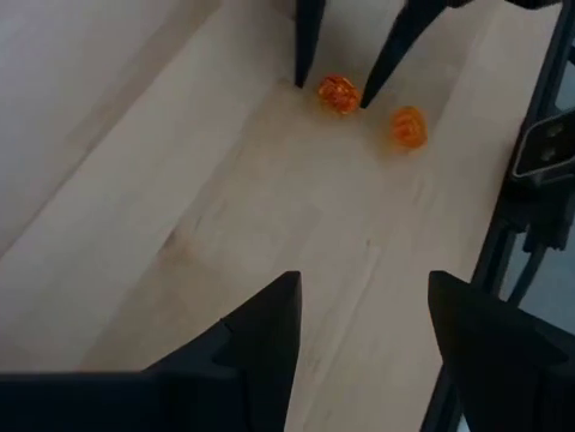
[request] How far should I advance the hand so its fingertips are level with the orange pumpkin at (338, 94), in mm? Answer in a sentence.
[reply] The axial distance from the jaws to the orange pumpkin at (338, 94) is 125 millimetres.
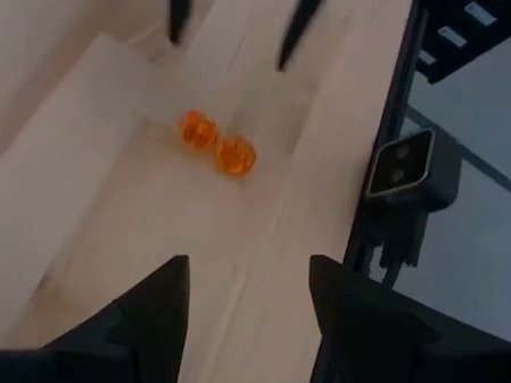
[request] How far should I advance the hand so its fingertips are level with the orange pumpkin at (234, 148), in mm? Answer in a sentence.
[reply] The axial distance from the jaws to the orange pumpkin at (234, 148) is 123 millimetres.
